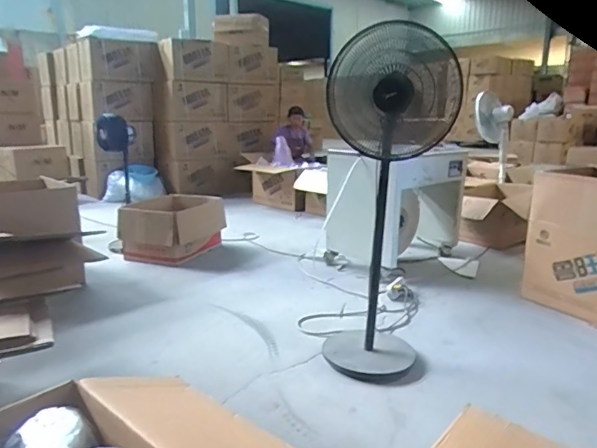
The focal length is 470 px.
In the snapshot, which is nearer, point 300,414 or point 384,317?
point 300,414

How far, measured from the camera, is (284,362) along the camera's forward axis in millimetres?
1736

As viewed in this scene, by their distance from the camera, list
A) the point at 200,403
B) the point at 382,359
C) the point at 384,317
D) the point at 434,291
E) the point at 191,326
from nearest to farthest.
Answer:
the point at 200,403 < the point at 382,359 < the point at 191,326 < the point at 384,317 < the point at 434,291

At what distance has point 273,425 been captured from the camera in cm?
142.3

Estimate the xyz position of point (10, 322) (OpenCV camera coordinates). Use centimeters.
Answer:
(-63.8, 21.7, 104.8)

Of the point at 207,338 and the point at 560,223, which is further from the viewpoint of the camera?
the point at 560,223

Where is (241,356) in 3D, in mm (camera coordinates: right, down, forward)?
(-210, 485, 1731)

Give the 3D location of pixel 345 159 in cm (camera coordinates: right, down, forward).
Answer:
(25.1, -34.1, 249.9)

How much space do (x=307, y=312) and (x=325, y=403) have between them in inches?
25.66

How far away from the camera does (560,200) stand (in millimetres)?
2278

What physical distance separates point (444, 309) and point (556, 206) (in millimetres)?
734

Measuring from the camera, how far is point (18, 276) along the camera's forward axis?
4.075 feet

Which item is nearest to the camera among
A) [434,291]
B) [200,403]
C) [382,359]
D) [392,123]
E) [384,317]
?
[200,403]

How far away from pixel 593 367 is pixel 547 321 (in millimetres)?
431

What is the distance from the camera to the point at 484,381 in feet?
5.648

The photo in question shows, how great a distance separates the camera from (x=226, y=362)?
168.9cm

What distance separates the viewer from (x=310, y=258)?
270.6cm

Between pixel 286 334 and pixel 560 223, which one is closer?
pixel 286 334

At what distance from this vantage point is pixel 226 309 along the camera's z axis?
210.7 cm

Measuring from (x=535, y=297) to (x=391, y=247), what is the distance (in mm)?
739

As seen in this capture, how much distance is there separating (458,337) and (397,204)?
754 mm

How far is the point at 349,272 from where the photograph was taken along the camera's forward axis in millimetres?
2732

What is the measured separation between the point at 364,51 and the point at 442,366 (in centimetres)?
116.7
